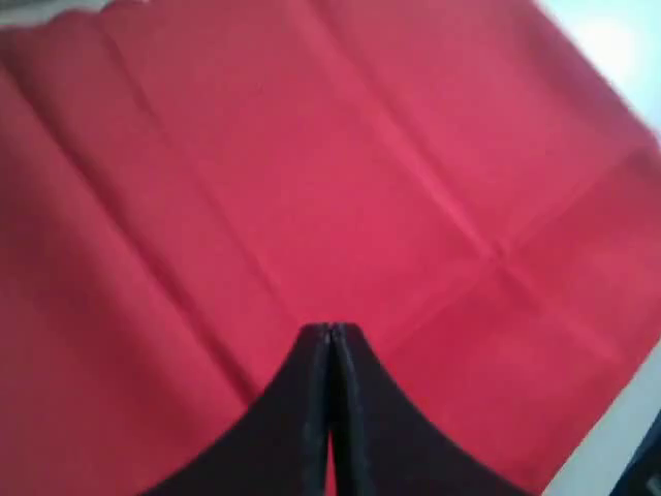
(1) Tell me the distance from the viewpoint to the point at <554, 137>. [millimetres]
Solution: 440 millimetres
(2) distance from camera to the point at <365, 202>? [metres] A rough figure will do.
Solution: 0.34 metres
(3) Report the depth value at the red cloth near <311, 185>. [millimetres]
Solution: 332 millimetres
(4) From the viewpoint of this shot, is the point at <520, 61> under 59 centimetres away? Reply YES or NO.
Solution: YES
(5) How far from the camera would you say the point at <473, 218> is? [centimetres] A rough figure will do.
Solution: 37 centimetres
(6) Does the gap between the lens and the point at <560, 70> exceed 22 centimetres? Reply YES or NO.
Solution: YES
